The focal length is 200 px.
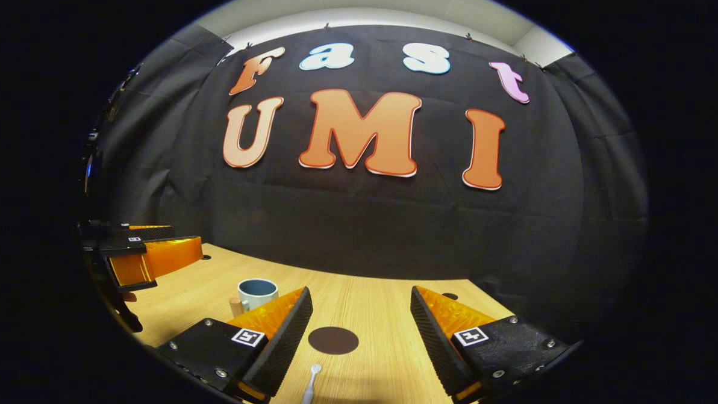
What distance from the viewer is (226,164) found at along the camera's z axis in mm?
661

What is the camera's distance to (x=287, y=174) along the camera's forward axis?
2.001 feet

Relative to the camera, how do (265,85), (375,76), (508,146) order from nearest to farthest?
(508,146) → (375,76) → (265,85)

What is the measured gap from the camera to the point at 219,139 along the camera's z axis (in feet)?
2.203

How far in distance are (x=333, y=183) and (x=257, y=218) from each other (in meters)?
0.323

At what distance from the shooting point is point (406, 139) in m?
0.541

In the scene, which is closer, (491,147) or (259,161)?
(491,147)

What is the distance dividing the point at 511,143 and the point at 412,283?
0.611 m

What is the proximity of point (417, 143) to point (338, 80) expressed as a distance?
0.407 m

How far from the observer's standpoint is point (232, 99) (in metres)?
0.668

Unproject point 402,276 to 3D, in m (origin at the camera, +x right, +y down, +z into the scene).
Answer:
(0.139, 0.265, 0.564)

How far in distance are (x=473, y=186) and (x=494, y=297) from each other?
481mm

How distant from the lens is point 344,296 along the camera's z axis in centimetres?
43.3

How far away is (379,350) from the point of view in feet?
0.747

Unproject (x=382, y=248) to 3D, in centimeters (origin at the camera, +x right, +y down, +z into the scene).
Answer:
(7.0, 15.9, 56.9)

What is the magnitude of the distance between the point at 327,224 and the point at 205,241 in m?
0.652

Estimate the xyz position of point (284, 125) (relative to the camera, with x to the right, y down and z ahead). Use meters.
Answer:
(-0.265, -0.312, 0.609)

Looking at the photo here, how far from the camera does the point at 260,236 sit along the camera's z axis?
2.093 feet

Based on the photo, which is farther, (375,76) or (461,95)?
(375,76)

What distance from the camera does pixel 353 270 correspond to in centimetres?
58.6

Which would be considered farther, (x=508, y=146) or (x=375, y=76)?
(x=375, y=76)

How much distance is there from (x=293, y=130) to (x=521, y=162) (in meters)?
0.789

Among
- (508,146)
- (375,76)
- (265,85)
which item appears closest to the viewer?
(508,146)
